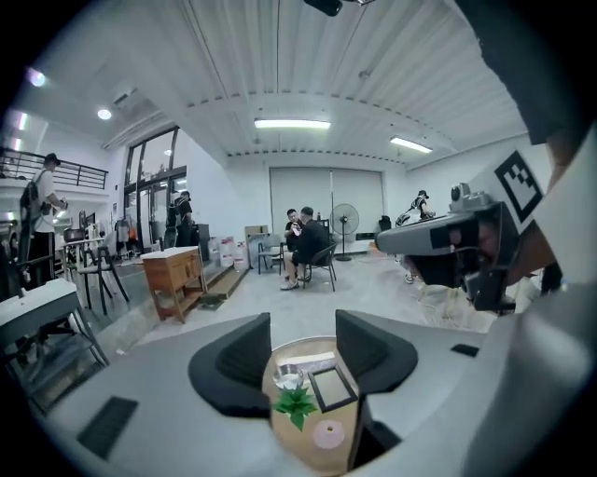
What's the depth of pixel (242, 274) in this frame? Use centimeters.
248.6
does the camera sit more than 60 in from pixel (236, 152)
Yes
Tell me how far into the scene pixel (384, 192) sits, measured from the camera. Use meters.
3.787
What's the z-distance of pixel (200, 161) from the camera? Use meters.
3.140
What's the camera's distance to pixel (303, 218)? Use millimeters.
2022
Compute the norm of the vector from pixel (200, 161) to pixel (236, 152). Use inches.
46.4
